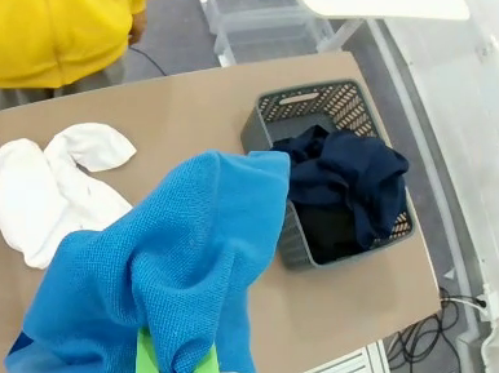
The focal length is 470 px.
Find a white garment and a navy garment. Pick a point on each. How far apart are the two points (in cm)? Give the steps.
White garment: pixel (47, 198), depth: about 63.9 cm
Navy garment: pixel (341, 171), depth: about 68.5 cm
Difference across the image: about 43.5 cm
Depth difference = 68.5 - 63.9 = 4.6 cm
Total distance = sqrt(difference across the image^2 + depth difference^2) = sqrt(43.5^2 + 4.6^2) = 43.7 cm
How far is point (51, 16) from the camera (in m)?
0.74
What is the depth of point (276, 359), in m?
0.78
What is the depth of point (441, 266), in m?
1.89
